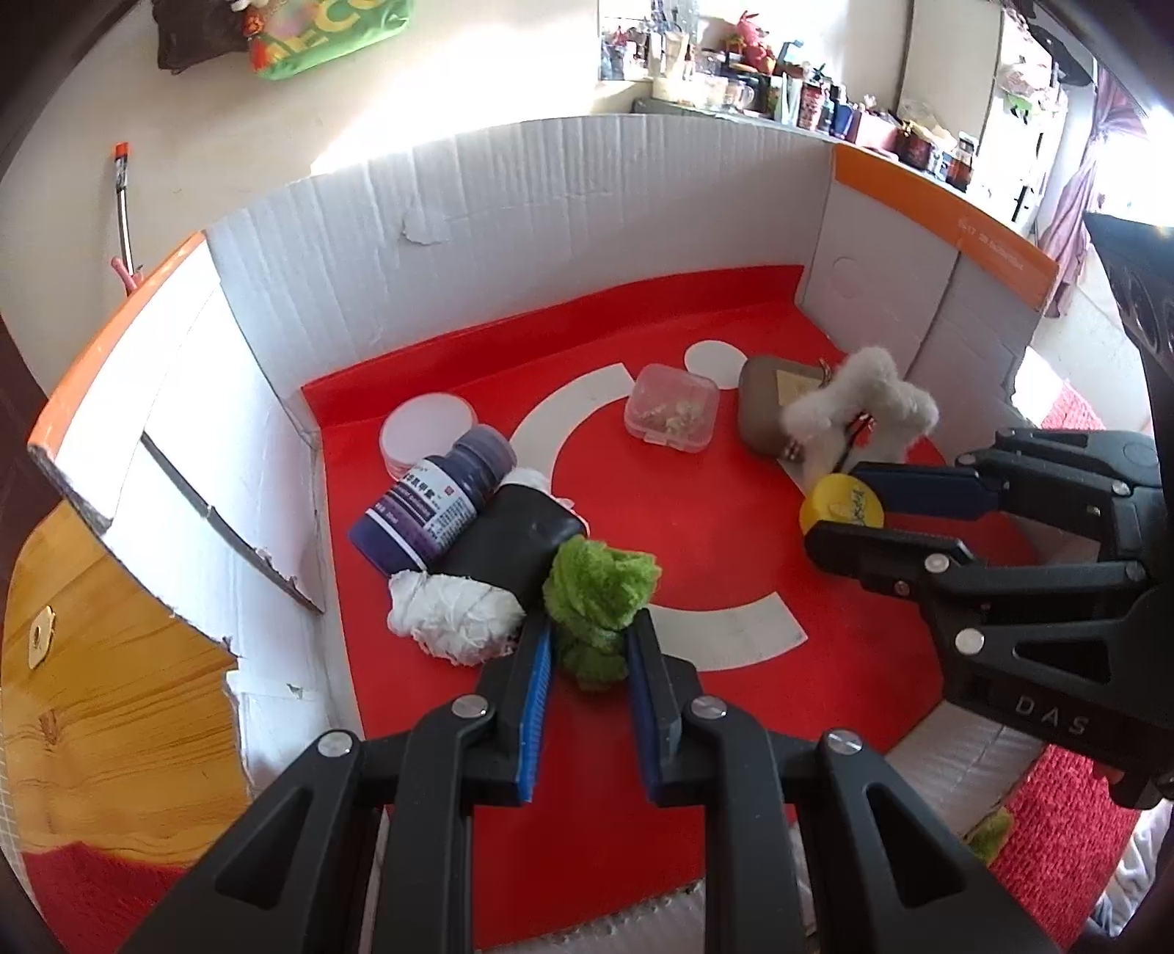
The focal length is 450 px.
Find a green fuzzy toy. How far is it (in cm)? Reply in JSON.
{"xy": [598, 595], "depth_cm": 10.5}
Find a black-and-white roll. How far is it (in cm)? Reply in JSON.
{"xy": [499, 566], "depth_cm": 11.8}
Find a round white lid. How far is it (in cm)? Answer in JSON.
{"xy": [428, 429], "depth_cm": 15.4}
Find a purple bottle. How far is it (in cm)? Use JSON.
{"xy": [432, 505], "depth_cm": 12.4}
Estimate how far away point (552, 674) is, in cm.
11.6
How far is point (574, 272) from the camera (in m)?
0.168
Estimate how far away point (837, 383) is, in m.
0.133
